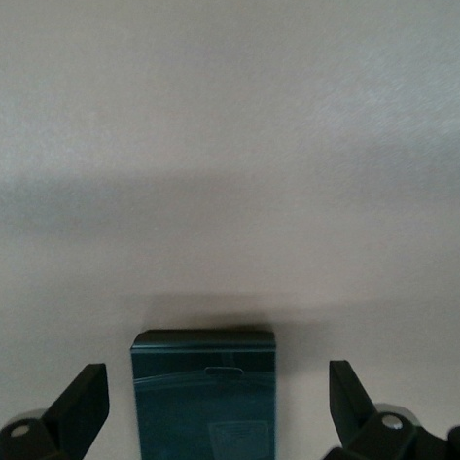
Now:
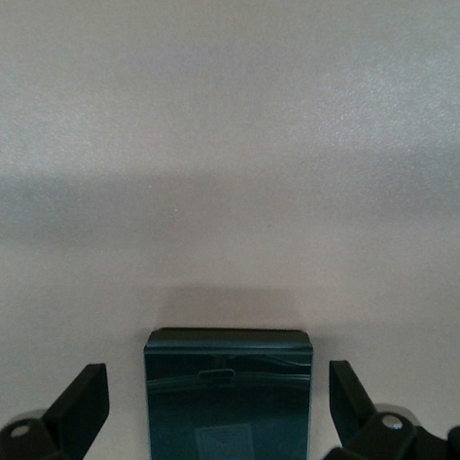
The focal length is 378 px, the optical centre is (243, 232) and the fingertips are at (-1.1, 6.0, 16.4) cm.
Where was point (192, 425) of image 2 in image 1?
[178, 423]
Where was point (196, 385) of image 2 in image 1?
[180, 383]
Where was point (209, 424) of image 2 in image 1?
[195, 422]
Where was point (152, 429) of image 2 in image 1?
[140, 427]
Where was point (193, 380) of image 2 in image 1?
[177, 378]
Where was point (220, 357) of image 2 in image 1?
[198, 356]
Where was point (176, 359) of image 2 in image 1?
[160, 358]
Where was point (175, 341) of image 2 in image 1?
[159, 342]
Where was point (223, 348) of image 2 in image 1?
[203, 347]
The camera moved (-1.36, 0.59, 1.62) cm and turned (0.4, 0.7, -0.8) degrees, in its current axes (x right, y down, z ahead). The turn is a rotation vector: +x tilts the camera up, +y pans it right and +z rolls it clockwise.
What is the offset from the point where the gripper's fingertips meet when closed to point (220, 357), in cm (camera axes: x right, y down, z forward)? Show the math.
In image 1: (198, 356)
Lens distortion: small
Corrected for the turn = (198, 356) rotated by (-0.4, -0.7, 0.8) degrees = (191, 358)
Shift in x = 191 − 220 = -29 px
Pixels from centre = 191 − 243 = -52 px
Depth = (focal length × move right − pixels from centre × move ahead) / shift = (378 × (-1.36) − (-52) × 1.62) / (-29) = (-514.08 − (-84.24)) / (-29) = -429.84 / (-29) = 14.8 cm
Right of the camera = (x − centre x) × depth / focal length = (220 − 243) × 14.8 / 378 = -0.9 cm
Down from the camera = (y − centre y) × depth / focal length = (357 − 232) × 14.8 / 378 = 4.9 cm
Offset = (right, down, depth) − fingertips = (-0.9, 4.9, 14.8) − (-1.1, 6.0, 16.4) = (0.2, -1.1, -1.6) cm
Between the fingers? maybe
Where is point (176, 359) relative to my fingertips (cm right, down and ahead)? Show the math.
In image 1: (160, 358)
Lens distortion: small
Corrected for the turn = (160, 358) rotated by (-0.4, -0.7, 0.8) degrees = (153, 360)
Shift in x = 153 − 176 = -23 px
Pixels from centre = 153 − 243 = -90 px
Depth = (focal length × move right − pixels from centre × move ahead) / shift = (378 × (-1.36) − (-90) × 1.62) / (-23) = (-514.08 − (-145.8)) / (-23) = -368.28 / (-23) = 16.0 cm
Right of the camera = (x − centre x) × depth / focal length = (176 − 243) × 16.0 / 378 = -2.8 cm
Down from the camera = (y − centre y) × depth / focal length = (359 − 232) × 16.0 / 378 = 5.4 cm
Offset = (right, down, depth) − fingertips = (-2.8, 5.4, 16.0) − (-1.1, 6.0, 16.4) = (-1.7, -0.6, -0.4) cm
Between the fingers? yes
